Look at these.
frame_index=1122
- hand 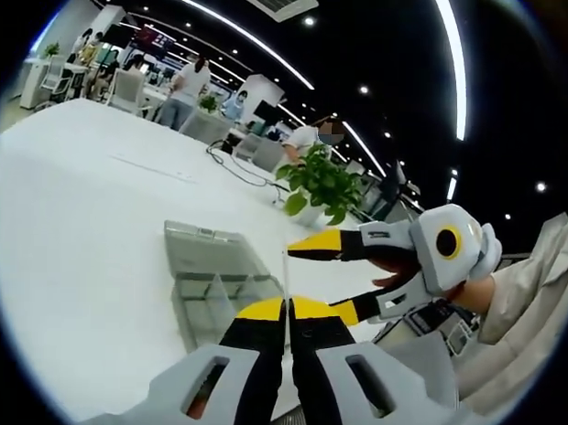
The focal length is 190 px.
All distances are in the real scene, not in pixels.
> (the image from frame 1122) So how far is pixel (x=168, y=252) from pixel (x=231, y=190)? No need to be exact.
Approximately 17 inches
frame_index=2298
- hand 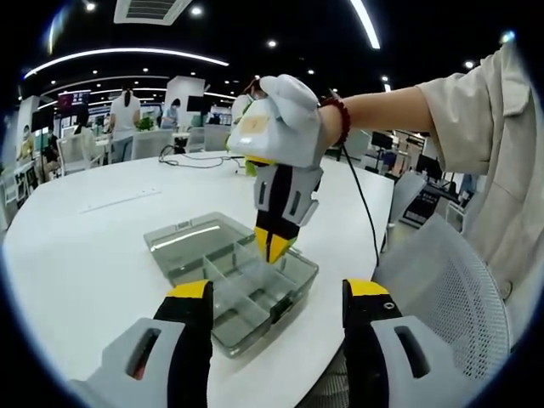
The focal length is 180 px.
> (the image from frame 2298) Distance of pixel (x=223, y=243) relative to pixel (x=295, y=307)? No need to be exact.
Approximately 6 inches
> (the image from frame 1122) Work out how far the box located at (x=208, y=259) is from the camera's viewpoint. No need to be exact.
Approximately 11 inches
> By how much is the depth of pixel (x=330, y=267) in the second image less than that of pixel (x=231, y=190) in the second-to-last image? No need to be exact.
14 inches
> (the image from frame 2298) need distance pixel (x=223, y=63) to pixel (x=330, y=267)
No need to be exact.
Approximately 201 inches
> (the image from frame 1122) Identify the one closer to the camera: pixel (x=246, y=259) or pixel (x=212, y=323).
Pixel (x=212, y=323)
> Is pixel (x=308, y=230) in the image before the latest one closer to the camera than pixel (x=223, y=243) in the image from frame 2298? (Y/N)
N
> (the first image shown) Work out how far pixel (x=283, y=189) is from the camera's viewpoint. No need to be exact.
Approximately 44 inches
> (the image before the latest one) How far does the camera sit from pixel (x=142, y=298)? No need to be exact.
Approximately 7 inches
